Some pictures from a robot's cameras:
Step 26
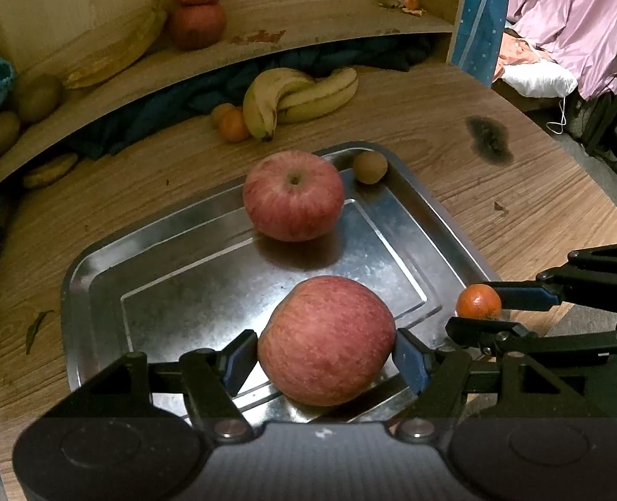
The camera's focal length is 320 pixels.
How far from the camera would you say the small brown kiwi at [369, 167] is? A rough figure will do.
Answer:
25 centimeters
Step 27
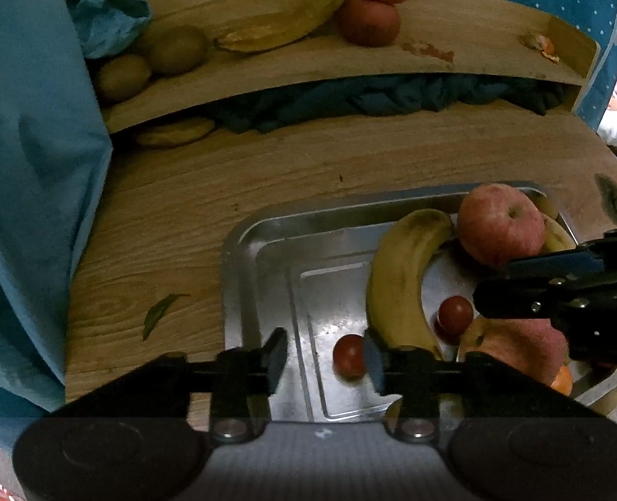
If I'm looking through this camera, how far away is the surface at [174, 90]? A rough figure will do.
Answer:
27 centimeters
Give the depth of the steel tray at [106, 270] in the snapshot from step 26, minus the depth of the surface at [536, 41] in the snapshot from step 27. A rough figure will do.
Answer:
-9 centimeters
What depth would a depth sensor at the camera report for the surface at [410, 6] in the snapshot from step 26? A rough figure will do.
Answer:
37 centimeters
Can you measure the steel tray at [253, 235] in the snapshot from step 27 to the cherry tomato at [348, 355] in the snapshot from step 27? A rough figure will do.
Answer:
11 centimeters
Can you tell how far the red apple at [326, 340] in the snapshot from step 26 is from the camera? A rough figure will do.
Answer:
12 centimeters
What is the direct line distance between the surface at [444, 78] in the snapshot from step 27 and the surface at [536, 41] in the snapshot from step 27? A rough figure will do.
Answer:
23 centimeters
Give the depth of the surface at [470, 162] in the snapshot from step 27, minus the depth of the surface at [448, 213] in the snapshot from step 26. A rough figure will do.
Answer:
4 centimeters
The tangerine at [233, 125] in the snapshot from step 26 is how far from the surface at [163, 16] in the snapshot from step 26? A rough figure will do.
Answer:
17 centimeters
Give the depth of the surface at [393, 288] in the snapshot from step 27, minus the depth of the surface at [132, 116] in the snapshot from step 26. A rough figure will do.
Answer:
-11 centimeters
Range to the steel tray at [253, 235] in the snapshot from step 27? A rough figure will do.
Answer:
24 centimeters
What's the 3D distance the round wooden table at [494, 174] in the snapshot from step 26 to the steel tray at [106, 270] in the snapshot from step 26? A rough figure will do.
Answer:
36 centimeters
